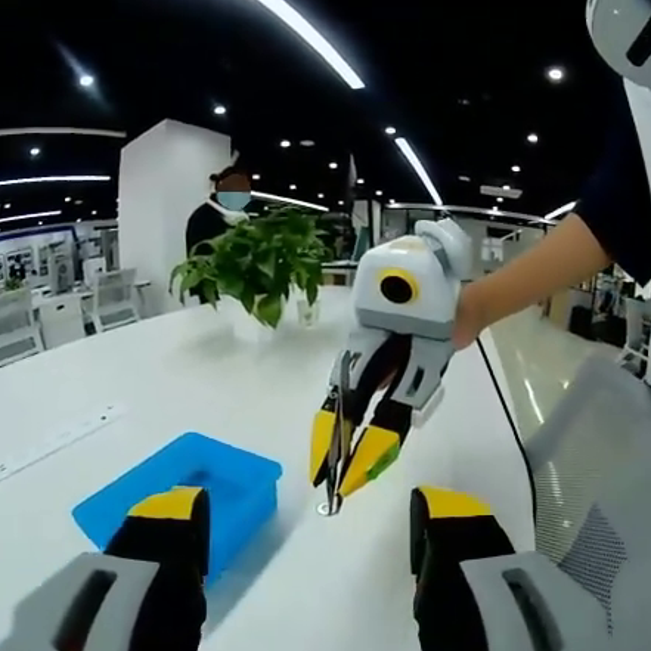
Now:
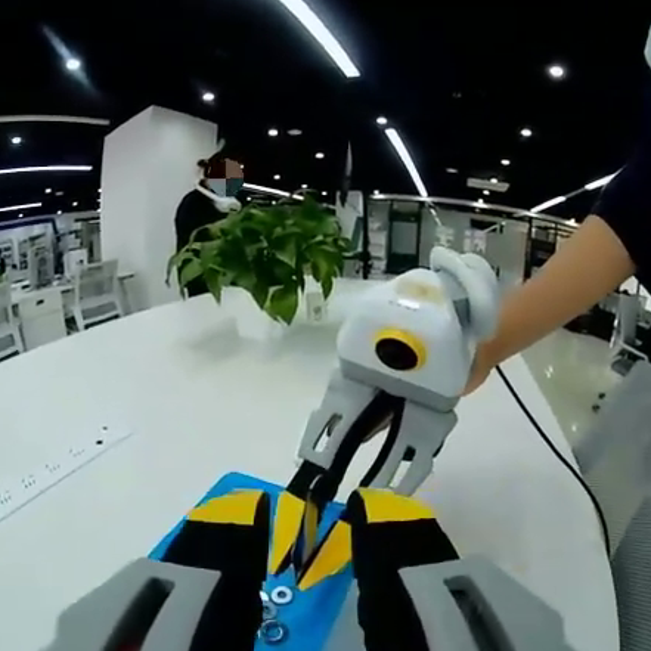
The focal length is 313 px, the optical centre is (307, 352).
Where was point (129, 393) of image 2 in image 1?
[132, 383]
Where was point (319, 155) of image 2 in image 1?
[333, 165]
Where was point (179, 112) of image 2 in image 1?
[193, 126]
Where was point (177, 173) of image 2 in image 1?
[192, 184]
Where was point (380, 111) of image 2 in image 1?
[387, 121]
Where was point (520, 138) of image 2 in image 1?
[528, 144]
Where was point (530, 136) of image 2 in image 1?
[538, 142]
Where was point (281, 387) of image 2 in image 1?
[258, 380]
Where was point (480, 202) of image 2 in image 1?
[495, 210]
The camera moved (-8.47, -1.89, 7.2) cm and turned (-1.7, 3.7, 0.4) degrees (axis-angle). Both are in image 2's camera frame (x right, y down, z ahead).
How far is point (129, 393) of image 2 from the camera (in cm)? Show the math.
In image 1: (132, 383)
Lens distortion: too large to triangulate
Depth by eye: about 45.1 cm
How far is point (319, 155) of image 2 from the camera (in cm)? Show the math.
In image 1: (333, 165)
Lens distortion: too large to triangulate
Depth by eye: about 425.0 cm
